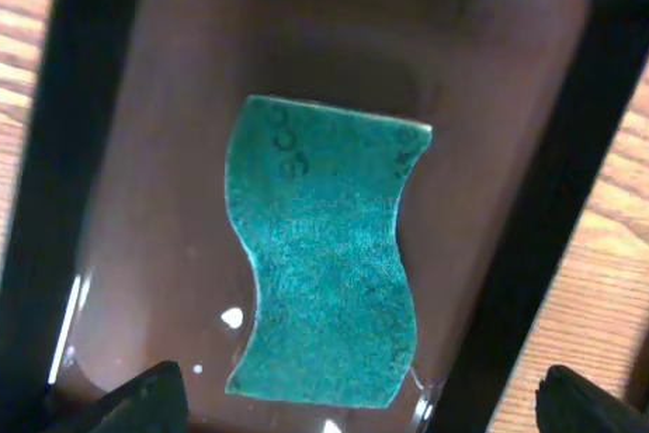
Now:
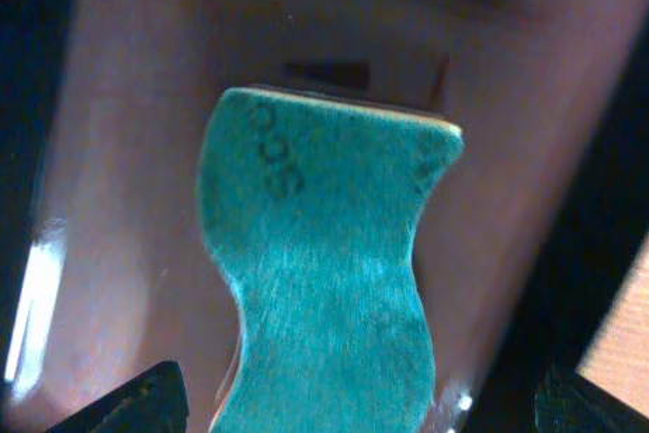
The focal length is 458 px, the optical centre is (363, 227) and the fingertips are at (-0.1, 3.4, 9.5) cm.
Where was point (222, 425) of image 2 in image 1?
[241, 374]
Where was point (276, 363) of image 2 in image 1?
[284, 319]
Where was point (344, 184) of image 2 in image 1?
[339, 169]
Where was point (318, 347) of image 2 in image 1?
[319, 306]
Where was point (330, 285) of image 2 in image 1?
[328, 253]
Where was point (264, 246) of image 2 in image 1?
[276, 220]
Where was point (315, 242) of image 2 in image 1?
[316, 217]
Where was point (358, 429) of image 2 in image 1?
[353, 380]
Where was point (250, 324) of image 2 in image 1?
[264, 286]
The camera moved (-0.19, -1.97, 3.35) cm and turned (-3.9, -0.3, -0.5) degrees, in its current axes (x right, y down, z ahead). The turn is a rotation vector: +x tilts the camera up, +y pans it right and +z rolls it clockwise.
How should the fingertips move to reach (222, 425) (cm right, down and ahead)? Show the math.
In image 1: (241, 374)
Lens distortion: small
Corrected for the turn = (241, 374) rotated by (3.9, 0.3, 0.5) degrees = (245, 339)
Shift in y = 339 - 425 = -86 px
Pixels from centre = 339 - 227 = 112 px
Depth = (focal length * move down - pixels from centre * move ahead) / shift = (458 * (-1.97) - 112 * 3.35) / (-86) = (-902.26 - 375.2) / (-86) = -1277.46 / (-86) = 14.9 cm
Right of the camera = (x - centre x) * depth / focal length = (222 - 363) * 14.9 / 458 = -4.6 cm
Down from the camera = (y - centre y) * depth / focal length = (425 - 227) * 14.9 / 458 = 6.4 cm
From the fingertips = (right, down, depth) - fingertips = (-4.6, 6.4, 14.9) - (-0.1, 3.4, 9.5) = (-4.5, 3.0, 5.4) cm
Between the fingers? no
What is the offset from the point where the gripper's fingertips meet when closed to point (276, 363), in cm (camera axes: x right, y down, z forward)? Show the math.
In image 1: (284, 319)
Lens distortion: small
Corrected for the turn = (284, 319) rotated by (3.9, 0.3, 0.5) degrees = (287, 286)
Shift in y = 286 - 363 = -77 px
Pixels from centre = 286 - 227 = 59 px
Depth = (focal length * move down - pixels from centre * move ahead) / shift = (458 * (-1.97) - 59 * 3.35) / (-77) = (-902.26 - 197.65) / (-77) = -1099.91 / (-77) = 14.3 cm
Right of the camera = (x - centre x) * depth / focal length = (276 - 363) * 14.3 / 458 = -2.7 cm
Down from the camera = (y - centre y) * depth / focal length = (363 - 227) * 14.3 / 458 = 4.2 cm
From the fingertips = (right, down, depth) - fingertips = (-2.7, 4.2, 14.3) - (-0.1, 3.4, 9.5) = (-2.6, 0.8, 4.8) cm
Between the fingers? no
